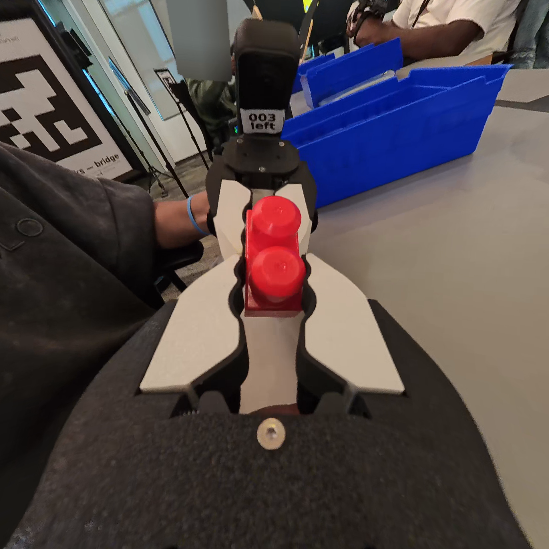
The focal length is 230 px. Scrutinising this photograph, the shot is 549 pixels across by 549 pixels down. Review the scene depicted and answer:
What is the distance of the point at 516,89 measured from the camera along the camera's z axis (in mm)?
477

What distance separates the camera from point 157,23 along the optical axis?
351.1 cm

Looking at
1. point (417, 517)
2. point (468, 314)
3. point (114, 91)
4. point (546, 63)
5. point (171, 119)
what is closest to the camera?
point (417, 517)

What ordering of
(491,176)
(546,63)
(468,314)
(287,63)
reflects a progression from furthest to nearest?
(546,63) > (491,176) > (468,314) > (287,63)

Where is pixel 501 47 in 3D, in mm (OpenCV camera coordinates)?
(874, -876, 888)

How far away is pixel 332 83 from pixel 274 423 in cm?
96.2

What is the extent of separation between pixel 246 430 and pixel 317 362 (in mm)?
28

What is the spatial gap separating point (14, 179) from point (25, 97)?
0.29 m

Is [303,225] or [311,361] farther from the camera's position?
[303,225]

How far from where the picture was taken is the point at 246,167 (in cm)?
20.8

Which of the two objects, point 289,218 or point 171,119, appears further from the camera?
point 171,119

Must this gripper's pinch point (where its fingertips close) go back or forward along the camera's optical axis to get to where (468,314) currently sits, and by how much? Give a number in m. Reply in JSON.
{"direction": "forward", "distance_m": 0.047}

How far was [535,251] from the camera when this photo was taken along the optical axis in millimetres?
212

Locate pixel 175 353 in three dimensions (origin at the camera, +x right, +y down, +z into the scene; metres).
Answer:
(-0.030, 0.024, 0.071)

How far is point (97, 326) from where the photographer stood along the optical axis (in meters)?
0.31

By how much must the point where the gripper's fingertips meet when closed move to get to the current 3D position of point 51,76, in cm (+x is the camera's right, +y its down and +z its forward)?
(-41.9, -36.4, 29.1)

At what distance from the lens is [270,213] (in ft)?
0.42

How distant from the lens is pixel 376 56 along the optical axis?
27.50 inches

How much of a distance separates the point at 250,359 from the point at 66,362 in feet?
0.68

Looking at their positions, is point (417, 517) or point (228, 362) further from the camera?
point (228, 362)

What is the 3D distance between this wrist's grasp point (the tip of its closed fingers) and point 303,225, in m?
0.06

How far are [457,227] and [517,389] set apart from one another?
0.584ft

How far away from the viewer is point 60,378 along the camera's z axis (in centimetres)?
24.3

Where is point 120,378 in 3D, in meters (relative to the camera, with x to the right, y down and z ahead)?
(-0.043, 0.029, 0.064)

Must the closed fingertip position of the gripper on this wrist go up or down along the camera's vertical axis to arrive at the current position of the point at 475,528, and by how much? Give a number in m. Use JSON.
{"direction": "down", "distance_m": 0.052}

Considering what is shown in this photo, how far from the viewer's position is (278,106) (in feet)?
0.64

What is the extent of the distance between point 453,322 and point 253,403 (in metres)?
0.18
